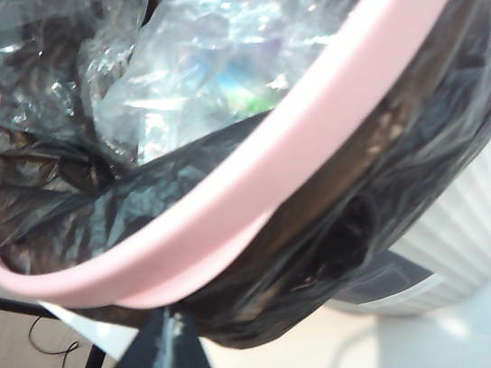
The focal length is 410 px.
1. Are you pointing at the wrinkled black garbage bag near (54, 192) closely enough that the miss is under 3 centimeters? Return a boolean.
False
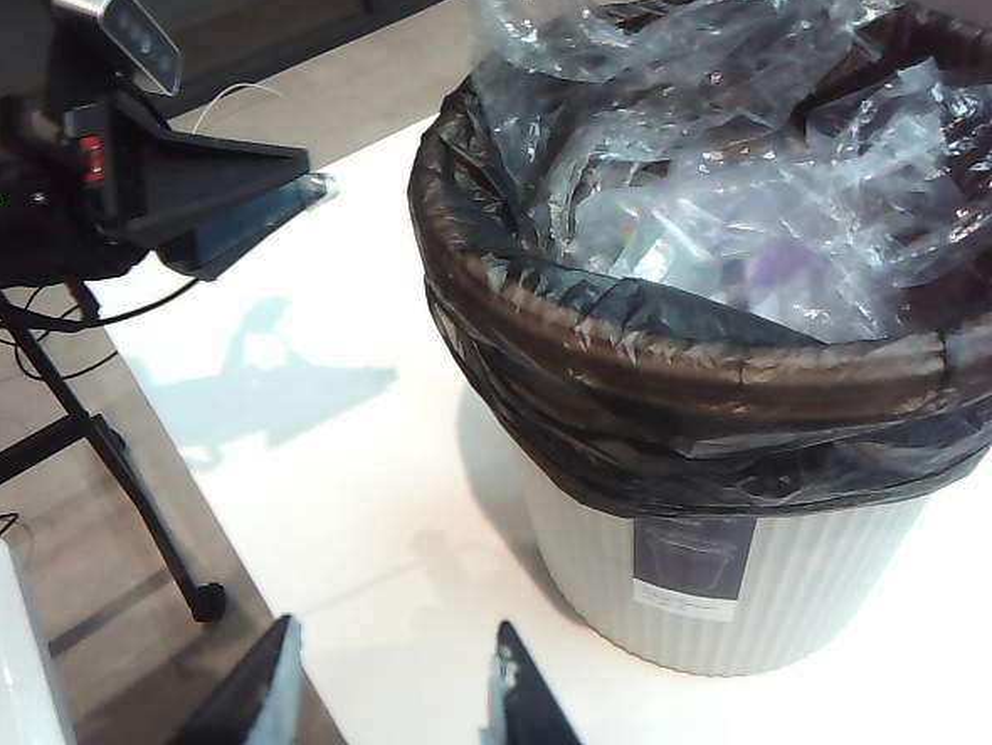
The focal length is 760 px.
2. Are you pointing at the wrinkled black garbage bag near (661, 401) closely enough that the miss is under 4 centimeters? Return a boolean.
False
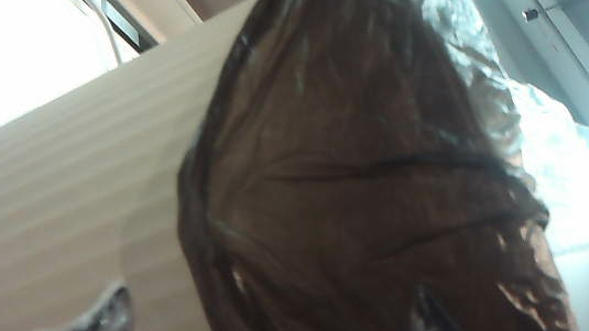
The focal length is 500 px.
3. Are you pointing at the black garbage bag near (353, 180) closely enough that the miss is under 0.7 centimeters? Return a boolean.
False
